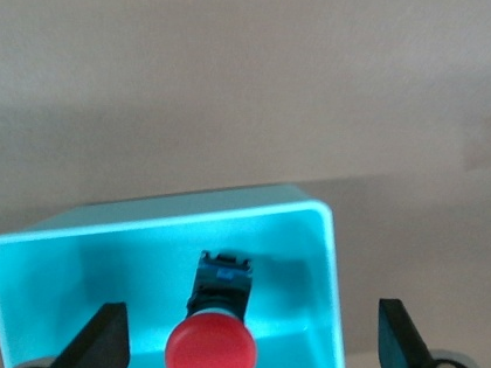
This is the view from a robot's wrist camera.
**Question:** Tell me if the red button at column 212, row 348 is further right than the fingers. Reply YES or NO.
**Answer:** NO

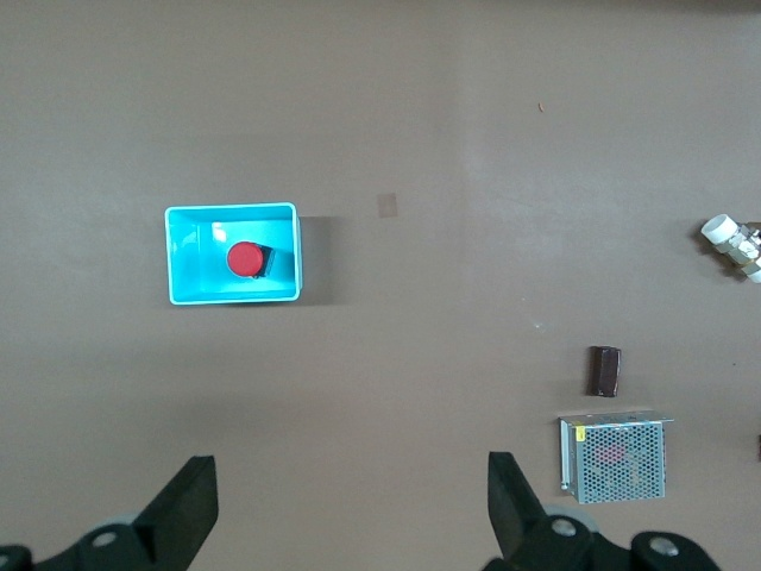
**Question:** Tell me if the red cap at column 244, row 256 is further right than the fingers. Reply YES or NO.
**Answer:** NO

